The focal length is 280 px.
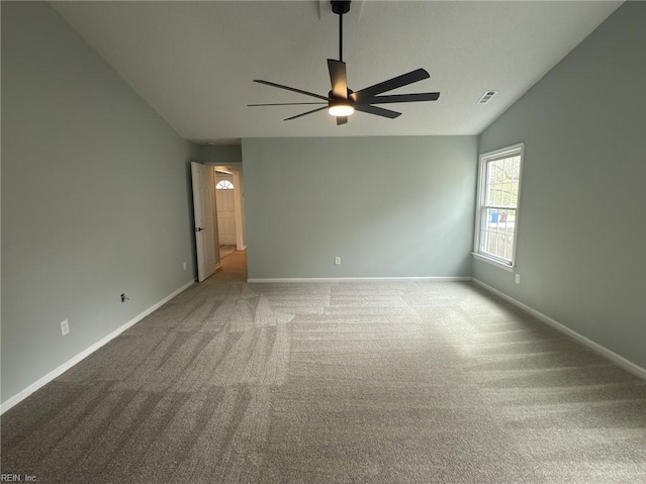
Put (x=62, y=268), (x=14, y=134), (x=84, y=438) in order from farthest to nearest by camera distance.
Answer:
1. (x=62, y=268)
2. (x=14, y=134)
3. (x=84, y=438)

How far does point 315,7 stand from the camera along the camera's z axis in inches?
93.7

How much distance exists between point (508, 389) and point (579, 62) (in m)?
3.16

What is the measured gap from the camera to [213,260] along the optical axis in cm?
571

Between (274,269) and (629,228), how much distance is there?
433 centimetres

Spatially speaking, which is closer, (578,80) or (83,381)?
(83,381)

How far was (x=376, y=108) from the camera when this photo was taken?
2534 millimetres

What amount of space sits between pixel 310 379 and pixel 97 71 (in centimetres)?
361

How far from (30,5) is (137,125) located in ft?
4.52

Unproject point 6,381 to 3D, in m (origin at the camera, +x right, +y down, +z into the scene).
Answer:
(-2.22, 0.98, 1.99)

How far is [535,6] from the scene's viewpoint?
2387 millimetres

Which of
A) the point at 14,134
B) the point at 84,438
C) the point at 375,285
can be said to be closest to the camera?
the point at 84,438

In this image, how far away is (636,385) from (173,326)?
4.28 m

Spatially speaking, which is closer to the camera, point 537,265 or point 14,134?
point 14,134

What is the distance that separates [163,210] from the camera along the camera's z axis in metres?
4.05

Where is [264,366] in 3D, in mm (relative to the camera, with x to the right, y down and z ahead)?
(-515, 1093, 2483)

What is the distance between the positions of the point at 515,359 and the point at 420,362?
2.86 ft

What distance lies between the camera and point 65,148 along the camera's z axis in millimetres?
2477

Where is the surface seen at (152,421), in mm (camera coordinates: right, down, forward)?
(-1125, 1185, 1863)

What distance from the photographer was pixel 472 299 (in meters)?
4.03

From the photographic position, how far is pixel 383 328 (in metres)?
3.19

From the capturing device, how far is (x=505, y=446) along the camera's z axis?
1.66m

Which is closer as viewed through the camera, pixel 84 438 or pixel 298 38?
pixel 84 438
